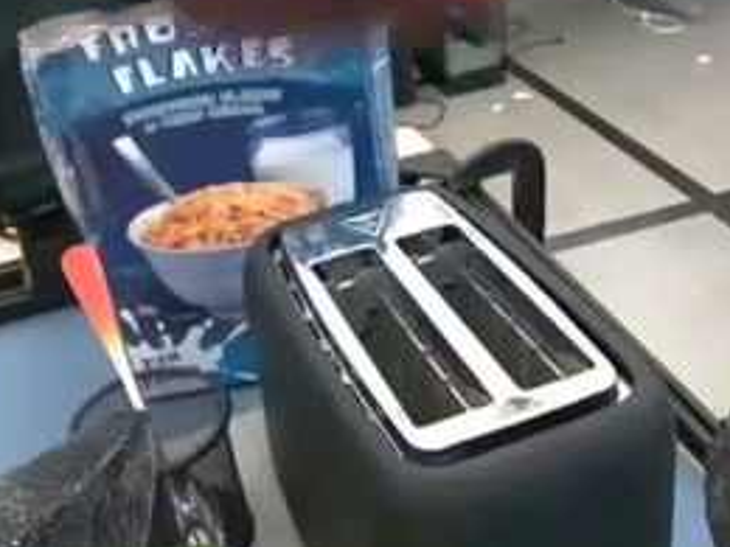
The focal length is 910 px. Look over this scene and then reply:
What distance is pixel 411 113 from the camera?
2996mm

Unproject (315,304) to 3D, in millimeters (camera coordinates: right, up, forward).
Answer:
(-23, -14, 419)

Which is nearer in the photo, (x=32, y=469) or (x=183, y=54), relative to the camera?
(x=32, y=469)

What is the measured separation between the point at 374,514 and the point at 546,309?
0.386 feet

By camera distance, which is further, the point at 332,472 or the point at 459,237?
the point at 459,237

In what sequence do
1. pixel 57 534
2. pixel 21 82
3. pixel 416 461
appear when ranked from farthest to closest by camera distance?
1. pixel 21 82
2. pixel 416 461
3. pixel 57 534

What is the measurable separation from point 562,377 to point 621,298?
1.76 m

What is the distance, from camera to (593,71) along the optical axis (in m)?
3.12

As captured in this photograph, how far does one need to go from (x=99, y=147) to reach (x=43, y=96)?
0.144ft

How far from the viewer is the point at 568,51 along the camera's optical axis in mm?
3288

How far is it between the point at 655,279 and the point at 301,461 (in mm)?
1784

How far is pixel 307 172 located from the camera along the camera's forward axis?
1.864ft

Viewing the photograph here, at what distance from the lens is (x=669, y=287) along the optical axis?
6.782 ft

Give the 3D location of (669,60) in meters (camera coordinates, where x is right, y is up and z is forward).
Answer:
(1.042, 0.731, 3.142)

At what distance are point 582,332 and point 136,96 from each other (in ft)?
1.00

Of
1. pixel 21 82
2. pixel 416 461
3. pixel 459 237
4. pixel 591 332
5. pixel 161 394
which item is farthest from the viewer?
pixel 21 82

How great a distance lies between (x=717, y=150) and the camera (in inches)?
101.50

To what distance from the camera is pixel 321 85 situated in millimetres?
545

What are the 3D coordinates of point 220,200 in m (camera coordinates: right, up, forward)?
(-0.092, 0.046, 0.574)

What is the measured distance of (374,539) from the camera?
1.182ft

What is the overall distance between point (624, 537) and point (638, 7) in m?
3.56

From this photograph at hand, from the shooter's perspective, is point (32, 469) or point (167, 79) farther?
point (167, 79)

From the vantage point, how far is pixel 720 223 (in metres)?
2.26
